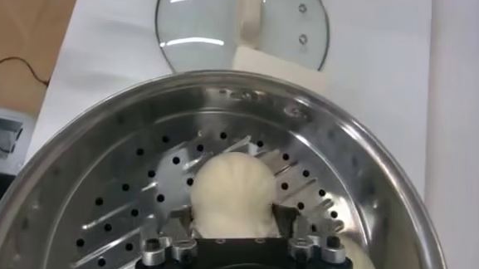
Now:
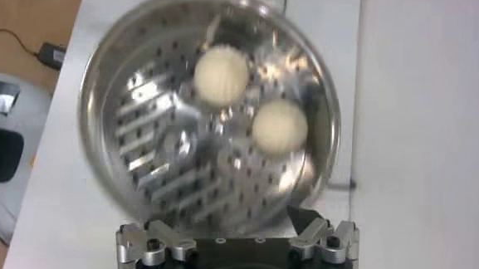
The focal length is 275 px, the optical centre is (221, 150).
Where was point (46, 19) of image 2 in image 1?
[59, 44]
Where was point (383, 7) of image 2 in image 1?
[475, 44]
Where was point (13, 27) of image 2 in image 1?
[25, 55]
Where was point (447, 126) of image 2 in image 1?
out of view
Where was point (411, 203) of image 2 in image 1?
out of view
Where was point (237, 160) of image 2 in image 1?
out of view
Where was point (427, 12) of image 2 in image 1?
out of view
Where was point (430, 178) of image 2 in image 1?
out of view
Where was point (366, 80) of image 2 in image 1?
[446, 146]
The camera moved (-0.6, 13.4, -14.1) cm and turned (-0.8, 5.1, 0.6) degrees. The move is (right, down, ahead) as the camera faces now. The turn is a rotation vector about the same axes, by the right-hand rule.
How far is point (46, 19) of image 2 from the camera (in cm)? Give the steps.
In image 1: (59, 44)
Lens distortion: small
Without the rotation = (59, 44) rotated by (0.8, -5.1, -0.6) degrees = (22, 35)
Disparity in x = 22 − 46 = -24 px
Pixels from centre = 22 − 221 = -199 px
Depth = (focal length × move right − pixels from centre × move ahead) / disparity = (275 × (-0.6) − (-199) × (-14.1)) / (-24) = (-165 − 2805.9) / (-24) = -2970.9 / (-24) = 123.8 cm
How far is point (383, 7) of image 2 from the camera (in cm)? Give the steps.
In image 1: (475, 44)
Lens distortion: small
Without the rotation = (475, 44) rotated by (0.8, -5.1, -0.6) degrees = (433, 45)
Disparity in x = 433 − 383 = 50 px
Pixels from centre = 433 − 221 = 212 px
Depth = (focal length × move right − pixels from centre × move ahead) / disparity = (275 × (-0.6) − 212 × (-14.1)) / 50 = (-165 − (-2989.2)) / 50 = 2824.2 / 50 = 56.5 cm
